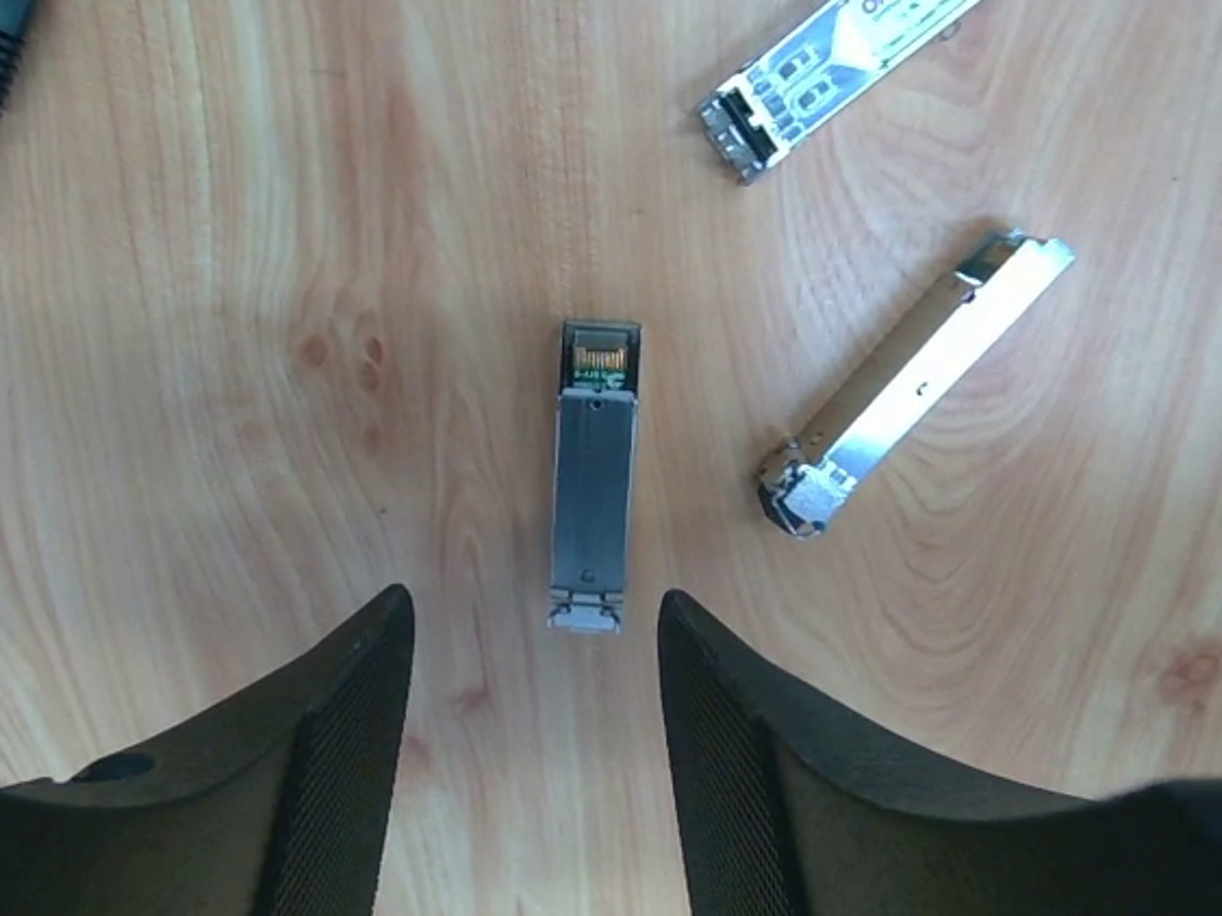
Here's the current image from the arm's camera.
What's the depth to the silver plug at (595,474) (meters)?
0.146 m from the camera.
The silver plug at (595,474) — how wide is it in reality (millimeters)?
Close to 13 mm.
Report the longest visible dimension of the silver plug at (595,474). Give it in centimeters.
About 5.6 cm.
